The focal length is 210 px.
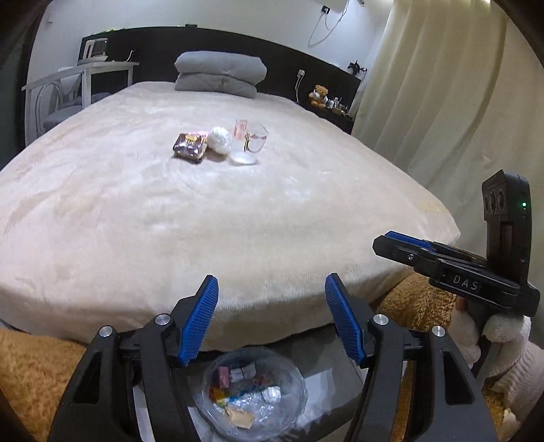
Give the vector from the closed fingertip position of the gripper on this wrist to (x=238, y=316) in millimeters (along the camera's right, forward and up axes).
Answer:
(-38, 85, -64)

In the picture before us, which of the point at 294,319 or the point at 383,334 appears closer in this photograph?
the point at 383,334

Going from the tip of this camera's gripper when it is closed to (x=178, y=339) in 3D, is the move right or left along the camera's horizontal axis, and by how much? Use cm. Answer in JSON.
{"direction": "left", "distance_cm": 3.8}

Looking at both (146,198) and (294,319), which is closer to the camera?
(146,198)

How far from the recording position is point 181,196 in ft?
0.843

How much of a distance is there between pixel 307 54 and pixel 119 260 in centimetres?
232.0

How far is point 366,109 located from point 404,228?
1.928m

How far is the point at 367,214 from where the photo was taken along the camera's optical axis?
384 millimetres

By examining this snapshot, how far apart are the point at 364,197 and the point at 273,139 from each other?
11.51 inches

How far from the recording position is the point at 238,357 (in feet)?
1.478

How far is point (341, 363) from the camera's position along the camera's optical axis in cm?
57.9

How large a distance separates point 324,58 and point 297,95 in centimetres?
57.1

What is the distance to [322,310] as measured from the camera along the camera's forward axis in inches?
11.43

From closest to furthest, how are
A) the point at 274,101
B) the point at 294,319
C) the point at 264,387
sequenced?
the point at 294,319
the point at 264,387
the point at 274,101

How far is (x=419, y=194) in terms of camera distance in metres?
0.615

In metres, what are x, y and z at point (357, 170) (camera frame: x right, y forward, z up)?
(0.244, 0.567, 0.165)

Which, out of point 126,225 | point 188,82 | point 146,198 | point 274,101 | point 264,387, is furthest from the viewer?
point 274,101

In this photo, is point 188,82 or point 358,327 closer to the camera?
point 358,327

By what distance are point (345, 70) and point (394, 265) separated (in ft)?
8.089

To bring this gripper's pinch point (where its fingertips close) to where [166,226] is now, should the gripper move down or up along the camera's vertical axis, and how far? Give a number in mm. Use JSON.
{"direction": "up", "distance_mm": 35}

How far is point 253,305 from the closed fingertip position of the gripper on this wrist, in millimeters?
105

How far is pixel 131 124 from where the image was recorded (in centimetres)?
40.9

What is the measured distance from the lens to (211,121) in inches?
21.28

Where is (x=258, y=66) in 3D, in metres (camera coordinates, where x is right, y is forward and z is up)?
(-0.117, 1.229, 1.199)

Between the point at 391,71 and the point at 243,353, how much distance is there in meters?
2.333

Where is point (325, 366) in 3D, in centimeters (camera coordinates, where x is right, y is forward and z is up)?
(16.9, 56.1, -45.6)

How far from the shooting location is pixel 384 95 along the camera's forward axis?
1523mm
